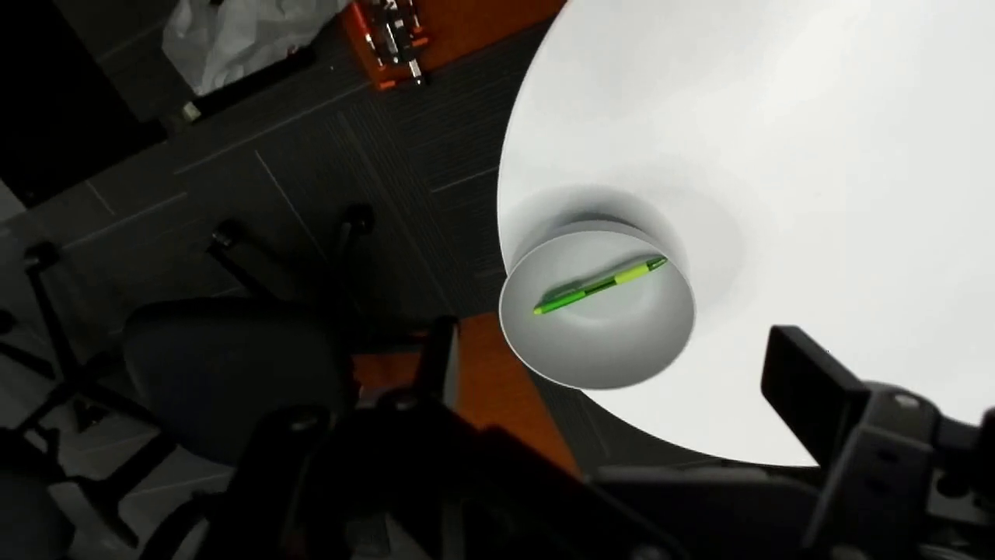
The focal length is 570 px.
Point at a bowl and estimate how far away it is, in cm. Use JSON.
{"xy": [607, 359], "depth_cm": 54.3}
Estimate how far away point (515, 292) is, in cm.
51.5
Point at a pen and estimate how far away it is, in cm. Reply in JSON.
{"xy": [598, 286], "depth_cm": 52.9}
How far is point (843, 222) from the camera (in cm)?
48.8
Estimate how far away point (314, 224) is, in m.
1.449
